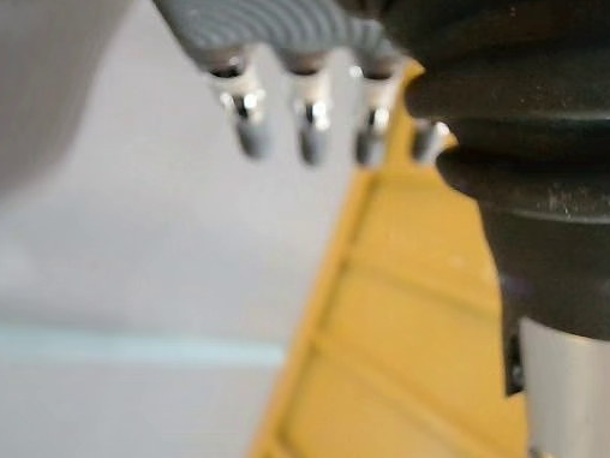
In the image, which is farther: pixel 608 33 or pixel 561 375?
pixel 561 375

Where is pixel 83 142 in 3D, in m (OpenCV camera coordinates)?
(-0.166, -0.065, 0.284)

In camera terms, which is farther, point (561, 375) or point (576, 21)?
point (561, 375)

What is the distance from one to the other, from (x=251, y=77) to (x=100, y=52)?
0.198m

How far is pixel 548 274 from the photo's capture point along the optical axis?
7.0 cm

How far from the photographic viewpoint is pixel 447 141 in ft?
0.616

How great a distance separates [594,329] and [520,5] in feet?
0.206

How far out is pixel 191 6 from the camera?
3.85 inches

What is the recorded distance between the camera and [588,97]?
0.048 metres

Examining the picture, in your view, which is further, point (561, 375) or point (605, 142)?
point (561, 375)

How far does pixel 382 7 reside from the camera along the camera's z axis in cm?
7.2

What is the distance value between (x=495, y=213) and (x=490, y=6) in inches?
1.47

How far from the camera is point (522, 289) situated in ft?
0.259

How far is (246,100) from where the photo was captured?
155 millimetres

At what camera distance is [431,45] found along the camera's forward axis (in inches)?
2.65

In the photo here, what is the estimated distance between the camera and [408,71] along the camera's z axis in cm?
12.1

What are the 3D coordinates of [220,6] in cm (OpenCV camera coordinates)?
(-2.2, -5.8, 9.8)

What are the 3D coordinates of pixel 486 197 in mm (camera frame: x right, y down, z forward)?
(35, -6, 67)

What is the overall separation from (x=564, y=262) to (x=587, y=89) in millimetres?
34

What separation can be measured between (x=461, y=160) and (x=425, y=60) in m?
0.021

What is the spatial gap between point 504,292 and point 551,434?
4.0cm
